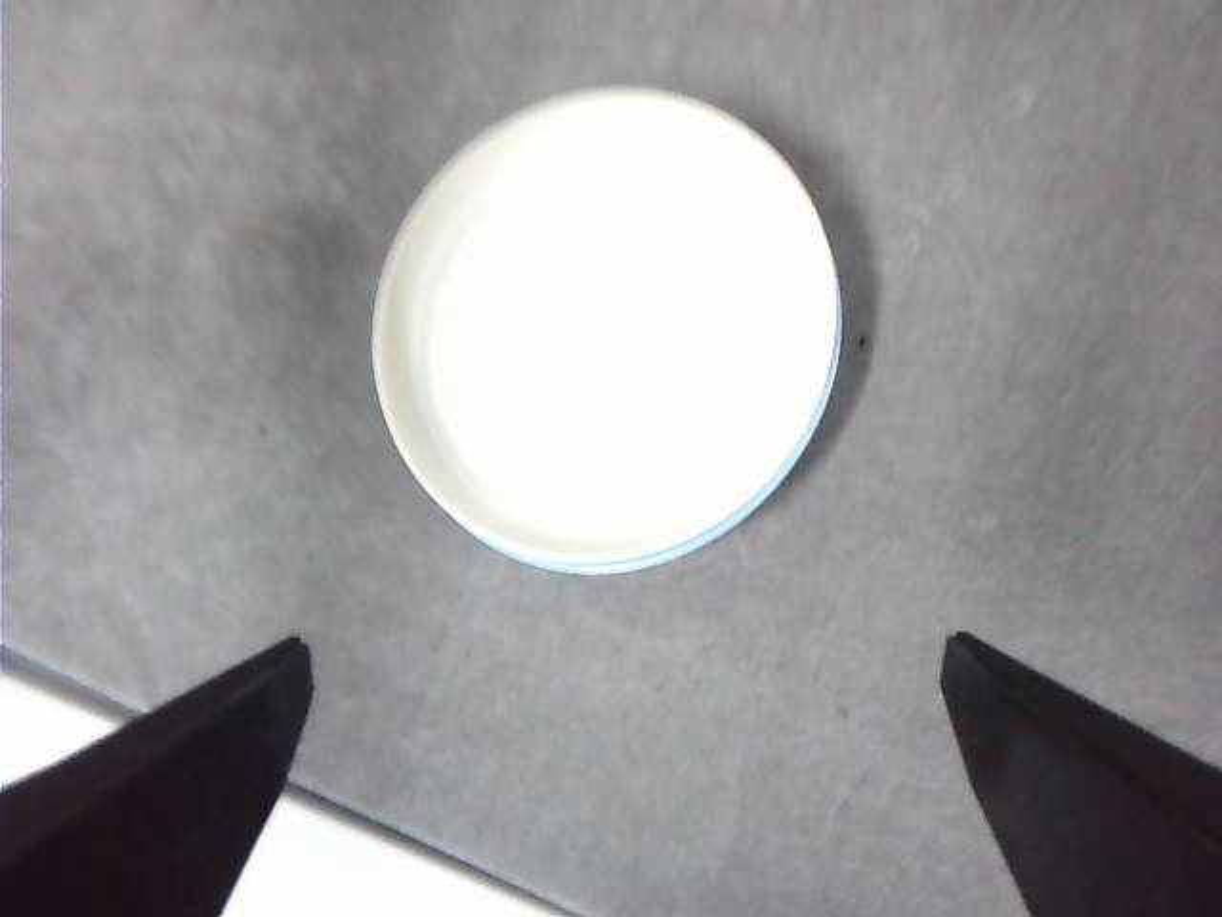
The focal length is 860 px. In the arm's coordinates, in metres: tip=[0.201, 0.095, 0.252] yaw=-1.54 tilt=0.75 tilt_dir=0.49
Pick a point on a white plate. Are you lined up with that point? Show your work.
White plate: at (608, 310)
Spot straight below the gripper: (856, 695)
Offset right in the picture: about -0.096 m
Offset up in the picture: about 0.167 m
Picture right, in the arm's axes = (cos(yaw), sin(yaw)) = (cos(-1.54), sin(-1.54)) = (0.031, -1.000)
Picture up, in the arm's axes = (-sin(yaw), cos(yaw)) = (1.000, 0.031)
Move = offset right * picture right + offset up * picture up = -0.096 * (0.031, -1.000) + 0.167 * (1.000, 0.031) = (0.164, 0.101) m
Goal = tip + move = (0.201, 0.095) + (0.164, 0.101) = (0.365, 0.196) m
Distance to move = sqrt(0.164^2 + 0.101^2) = 0.193 m
Lined up (within 0.02 m)? 0.193 >= 0.02, so no
